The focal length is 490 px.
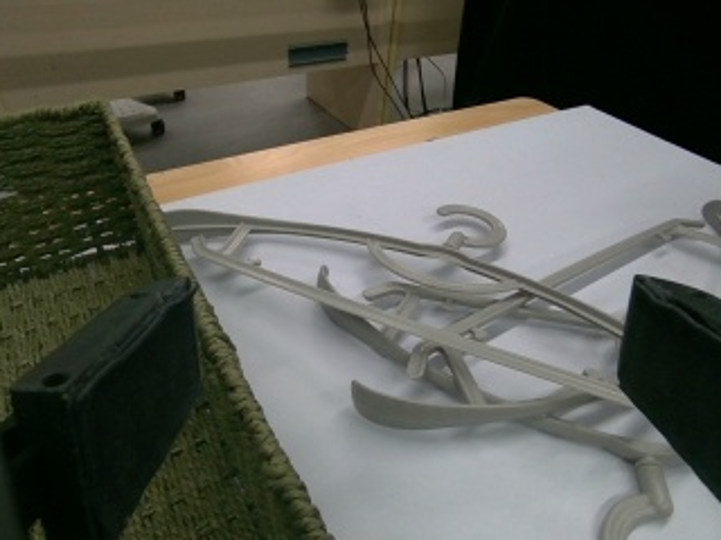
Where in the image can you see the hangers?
[467, 347]

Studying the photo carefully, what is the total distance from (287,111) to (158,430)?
80.89 inches

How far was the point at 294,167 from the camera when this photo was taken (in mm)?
521

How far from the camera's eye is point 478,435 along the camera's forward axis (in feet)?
0.905

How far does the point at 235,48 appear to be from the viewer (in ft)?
4.511

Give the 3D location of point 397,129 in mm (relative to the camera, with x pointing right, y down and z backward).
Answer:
(47, -178, -617)

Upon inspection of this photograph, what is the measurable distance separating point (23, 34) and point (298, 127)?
37.51 inches

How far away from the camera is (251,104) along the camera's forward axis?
202.8 cm

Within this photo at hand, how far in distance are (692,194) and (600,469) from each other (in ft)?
1.229

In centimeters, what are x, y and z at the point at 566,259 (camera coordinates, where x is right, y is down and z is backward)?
(17.2, -0.8, -40.8)

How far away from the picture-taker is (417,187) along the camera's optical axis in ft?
1.573

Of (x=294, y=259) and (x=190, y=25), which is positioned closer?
(x=294, y=259)

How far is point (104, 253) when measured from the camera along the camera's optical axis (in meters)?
0.355

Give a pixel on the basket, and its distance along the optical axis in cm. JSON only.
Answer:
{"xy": [16, 226], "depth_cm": 31.9}

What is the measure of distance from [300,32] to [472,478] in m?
1.465

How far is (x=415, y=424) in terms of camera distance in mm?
266

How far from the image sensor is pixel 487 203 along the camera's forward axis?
467 millimetres

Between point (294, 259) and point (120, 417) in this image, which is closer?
point (120, 417)

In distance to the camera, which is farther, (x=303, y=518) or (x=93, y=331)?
(x=303, y=518)
